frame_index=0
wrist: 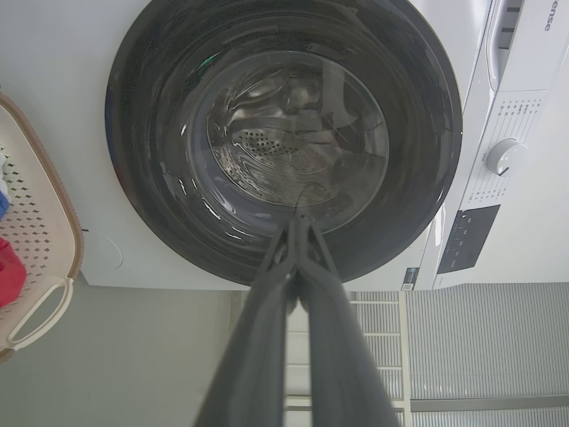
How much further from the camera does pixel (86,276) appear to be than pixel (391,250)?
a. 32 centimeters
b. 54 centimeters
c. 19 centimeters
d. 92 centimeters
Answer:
c.
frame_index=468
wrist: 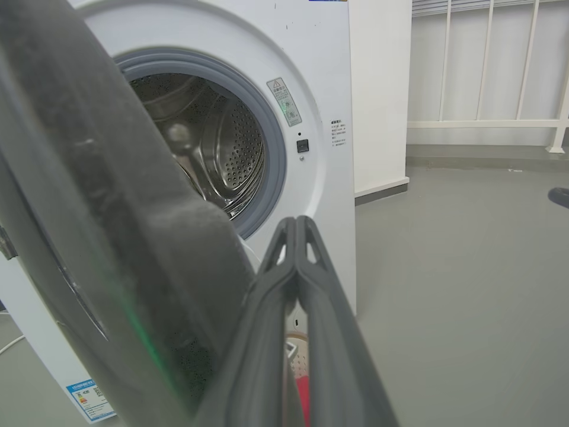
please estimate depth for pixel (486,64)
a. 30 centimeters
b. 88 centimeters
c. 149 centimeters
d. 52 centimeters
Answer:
c.
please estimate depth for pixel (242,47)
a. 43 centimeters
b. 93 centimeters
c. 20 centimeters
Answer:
a.
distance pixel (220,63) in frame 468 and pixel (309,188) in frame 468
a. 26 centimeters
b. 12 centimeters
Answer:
a.
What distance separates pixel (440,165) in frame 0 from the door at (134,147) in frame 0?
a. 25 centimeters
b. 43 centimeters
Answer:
b.
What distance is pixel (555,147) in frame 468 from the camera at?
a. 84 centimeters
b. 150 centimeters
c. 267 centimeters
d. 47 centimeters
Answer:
b.
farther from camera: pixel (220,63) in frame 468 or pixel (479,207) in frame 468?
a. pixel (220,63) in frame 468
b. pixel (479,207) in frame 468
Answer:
b.
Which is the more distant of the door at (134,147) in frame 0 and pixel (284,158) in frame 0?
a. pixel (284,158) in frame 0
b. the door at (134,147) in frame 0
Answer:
a.
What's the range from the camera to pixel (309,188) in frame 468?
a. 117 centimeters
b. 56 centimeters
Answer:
b.
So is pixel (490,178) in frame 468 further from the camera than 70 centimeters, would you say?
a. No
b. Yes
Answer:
b.
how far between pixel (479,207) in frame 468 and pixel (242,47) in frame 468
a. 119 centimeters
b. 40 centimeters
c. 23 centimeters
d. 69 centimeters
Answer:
a.
